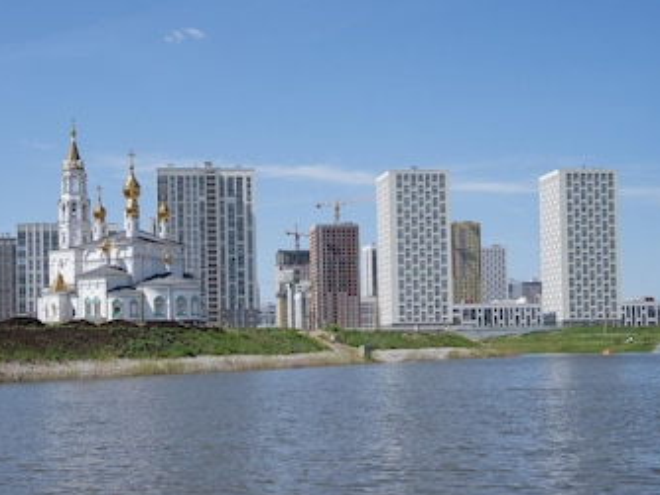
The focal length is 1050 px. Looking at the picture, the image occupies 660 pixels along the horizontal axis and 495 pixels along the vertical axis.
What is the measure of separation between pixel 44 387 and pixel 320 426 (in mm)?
36053

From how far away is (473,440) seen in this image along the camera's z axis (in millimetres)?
32031

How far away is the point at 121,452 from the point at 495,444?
35.7 feet

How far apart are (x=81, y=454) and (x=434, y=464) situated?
32.9 feet

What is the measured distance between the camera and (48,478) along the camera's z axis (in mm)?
23980

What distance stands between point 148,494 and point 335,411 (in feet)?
83.9

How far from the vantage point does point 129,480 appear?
2365cm

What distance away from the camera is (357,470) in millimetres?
25131

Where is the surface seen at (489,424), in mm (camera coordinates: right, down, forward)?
(5712, 6376, 37764)

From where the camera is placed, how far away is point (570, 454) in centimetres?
2812

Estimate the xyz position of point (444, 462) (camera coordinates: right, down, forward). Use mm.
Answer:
(2878, 5425, 26429)

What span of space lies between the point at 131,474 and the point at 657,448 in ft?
48.1

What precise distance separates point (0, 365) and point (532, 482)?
204ft

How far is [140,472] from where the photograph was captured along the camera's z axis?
82.3 feet

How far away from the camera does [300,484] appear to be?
22.8 metres

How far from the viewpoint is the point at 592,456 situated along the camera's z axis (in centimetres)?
2766

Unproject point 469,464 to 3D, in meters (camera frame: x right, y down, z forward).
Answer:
(3.47, 5.39, 26.04)

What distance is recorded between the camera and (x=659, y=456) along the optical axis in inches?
1086
